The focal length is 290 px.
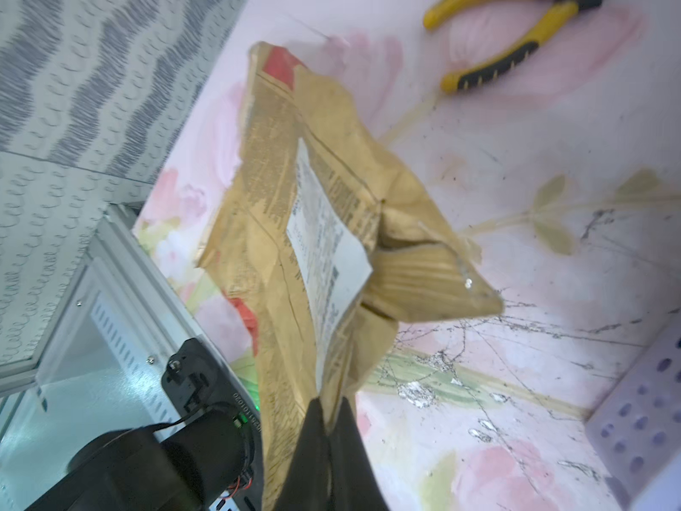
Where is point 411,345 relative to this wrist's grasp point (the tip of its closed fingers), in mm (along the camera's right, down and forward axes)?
(60, 17, 135)

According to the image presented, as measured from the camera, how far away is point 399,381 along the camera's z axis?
23.5cm

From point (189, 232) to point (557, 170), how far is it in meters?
0.34

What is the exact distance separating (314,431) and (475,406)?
18.4 cm

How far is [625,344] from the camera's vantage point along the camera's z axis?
0.616 feet

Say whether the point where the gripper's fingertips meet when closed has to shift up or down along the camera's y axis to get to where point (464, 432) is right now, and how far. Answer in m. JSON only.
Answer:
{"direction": "down", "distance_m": 0.073}

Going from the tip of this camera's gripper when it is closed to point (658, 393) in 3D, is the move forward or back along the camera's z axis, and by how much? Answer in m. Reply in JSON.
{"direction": "forward", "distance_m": 0.057}

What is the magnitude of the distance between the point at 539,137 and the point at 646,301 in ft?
0.38

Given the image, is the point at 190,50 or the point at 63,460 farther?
the point at 63,460

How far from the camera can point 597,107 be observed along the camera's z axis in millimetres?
191

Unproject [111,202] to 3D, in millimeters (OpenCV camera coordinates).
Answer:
(-307, -66, 364)

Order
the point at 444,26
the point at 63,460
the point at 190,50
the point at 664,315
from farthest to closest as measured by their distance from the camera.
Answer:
1. the point at 63,460
2. the point at 190,50
3. the point at 444,26
4. the point at 664,315

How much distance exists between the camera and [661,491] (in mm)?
119

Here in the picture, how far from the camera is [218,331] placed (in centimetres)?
29.9

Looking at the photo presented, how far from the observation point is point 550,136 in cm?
20.0

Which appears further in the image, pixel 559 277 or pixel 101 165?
pixel 101 165

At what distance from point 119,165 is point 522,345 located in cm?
45.7

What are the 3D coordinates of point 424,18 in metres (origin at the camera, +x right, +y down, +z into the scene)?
(0.063, -0.166, 0.215)

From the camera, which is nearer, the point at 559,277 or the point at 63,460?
the point at 559,277

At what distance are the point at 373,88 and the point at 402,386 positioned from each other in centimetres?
23.0

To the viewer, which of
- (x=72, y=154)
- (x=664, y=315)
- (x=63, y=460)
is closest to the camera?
(x=664, y=315)

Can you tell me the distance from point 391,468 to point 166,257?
0.31m

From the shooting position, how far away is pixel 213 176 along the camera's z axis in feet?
0.98

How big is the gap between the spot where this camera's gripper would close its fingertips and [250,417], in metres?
0.22

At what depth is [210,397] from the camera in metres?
0.28

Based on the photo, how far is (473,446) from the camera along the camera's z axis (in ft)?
0.71

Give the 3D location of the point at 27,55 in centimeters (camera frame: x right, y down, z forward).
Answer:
(-26.7, -15.9, 22.5)
